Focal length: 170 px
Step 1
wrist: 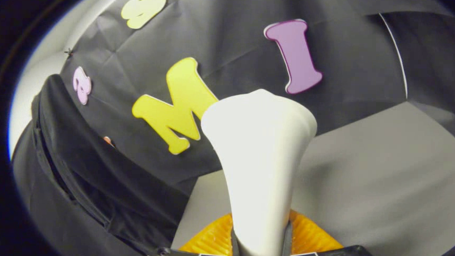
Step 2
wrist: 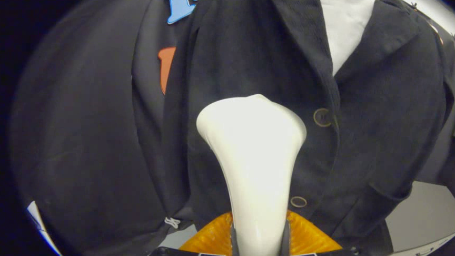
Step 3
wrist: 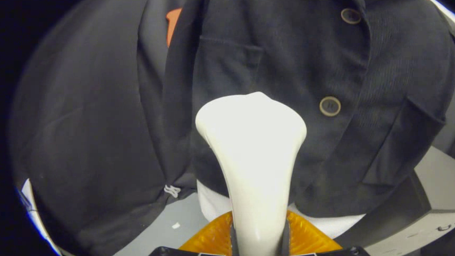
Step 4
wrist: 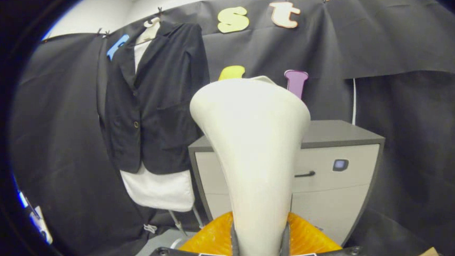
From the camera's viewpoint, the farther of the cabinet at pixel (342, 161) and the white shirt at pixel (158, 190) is the white shirt.
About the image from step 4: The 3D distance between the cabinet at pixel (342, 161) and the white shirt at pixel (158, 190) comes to 59.2 cm.
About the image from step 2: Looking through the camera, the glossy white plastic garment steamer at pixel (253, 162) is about 11.7 cm away.
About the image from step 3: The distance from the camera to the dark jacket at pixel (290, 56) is 15.4 cm.
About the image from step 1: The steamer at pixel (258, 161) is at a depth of 11.6 cm.
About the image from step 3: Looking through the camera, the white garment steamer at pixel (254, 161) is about 11.7 cm away.
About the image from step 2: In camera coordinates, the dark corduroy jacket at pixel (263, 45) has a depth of 16.1 cm.
